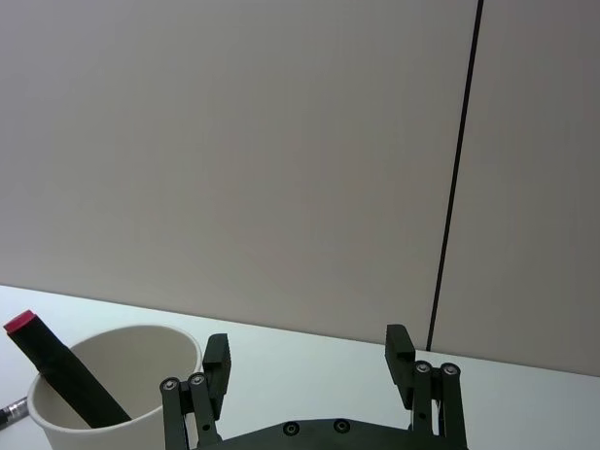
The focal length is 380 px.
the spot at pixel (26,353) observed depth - 20.5 cm
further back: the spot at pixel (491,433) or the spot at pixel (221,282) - the spot at pixel (221,282)
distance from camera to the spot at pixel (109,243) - 46.7 cm
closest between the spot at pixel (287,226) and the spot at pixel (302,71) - the spot at pixel (302,71)
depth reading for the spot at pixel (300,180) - 37.6 cm
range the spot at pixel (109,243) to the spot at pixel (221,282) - 15.1 cm
